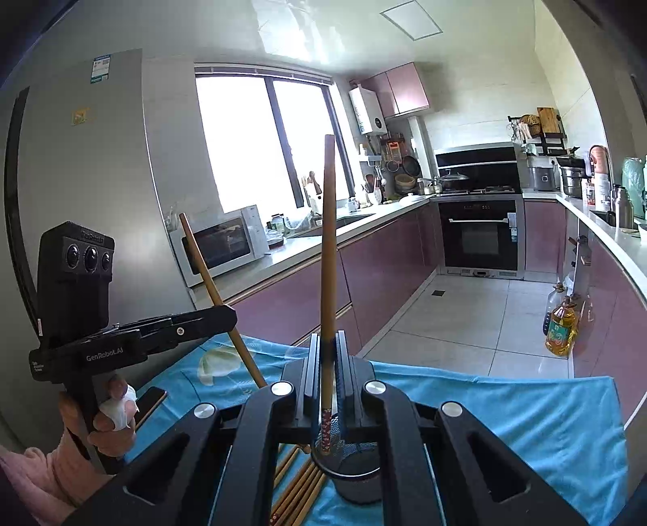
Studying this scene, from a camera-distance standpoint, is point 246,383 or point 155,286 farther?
point 155,286

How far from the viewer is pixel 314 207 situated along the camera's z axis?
171.7 cm

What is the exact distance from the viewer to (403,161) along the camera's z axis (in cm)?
242.9

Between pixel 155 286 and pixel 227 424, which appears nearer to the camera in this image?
pixel 227 424

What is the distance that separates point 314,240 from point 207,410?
1.188 meters

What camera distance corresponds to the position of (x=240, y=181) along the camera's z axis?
149.7 cm

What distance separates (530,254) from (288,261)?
1.984m

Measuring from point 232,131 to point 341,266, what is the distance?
3.931 feet

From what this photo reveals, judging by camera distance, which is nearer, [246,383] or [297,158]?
[246,383]

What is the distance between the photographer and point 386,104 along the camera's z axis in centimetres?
212.2

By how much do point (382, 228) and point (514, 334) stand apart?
3.682 feet

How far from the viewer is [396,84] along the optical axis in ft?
6.309

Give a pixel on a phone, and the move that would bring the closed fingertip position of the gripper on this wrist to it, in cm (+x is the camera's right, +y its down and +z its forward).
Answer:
[152,401], offset (-38.8, 23.4, 27.9)

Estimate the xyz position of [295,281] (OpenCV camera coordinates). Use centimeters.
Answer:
(-12.5, 0.7, 105.3)

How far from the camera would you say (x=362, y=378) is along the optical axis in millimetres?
85

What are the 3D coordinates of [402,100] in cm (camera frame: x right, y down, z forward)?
(80.4, -185.3, 198.7)

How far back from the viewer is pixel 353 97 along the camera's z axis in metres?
2.006

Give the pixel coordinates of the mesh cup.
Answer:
(356, 476)

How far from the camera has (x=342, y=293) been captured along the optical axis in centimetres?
127.6
